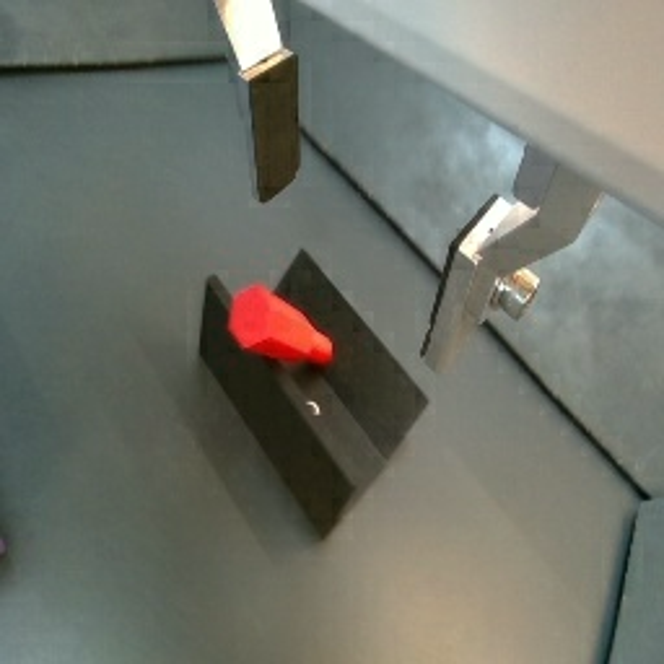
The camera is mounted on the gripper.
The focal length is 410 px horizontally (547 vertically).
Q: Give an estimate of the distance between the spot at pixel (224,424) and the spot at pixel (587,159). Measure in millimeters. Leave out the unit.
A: 215
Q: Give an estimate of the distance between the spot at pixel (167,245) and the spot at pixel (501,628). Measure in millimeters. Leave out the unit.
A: 292
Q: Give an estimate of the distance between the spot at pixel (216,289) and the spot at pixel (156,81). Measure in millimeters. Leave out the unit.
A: 289
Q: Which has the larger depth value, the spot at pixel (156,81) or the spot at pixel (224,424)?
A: spot at pixel (156,81)
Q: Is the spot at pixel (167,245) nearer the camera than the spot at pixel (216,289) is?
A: No.
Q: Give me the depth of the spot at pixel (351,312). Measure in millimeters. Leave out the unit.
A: 274
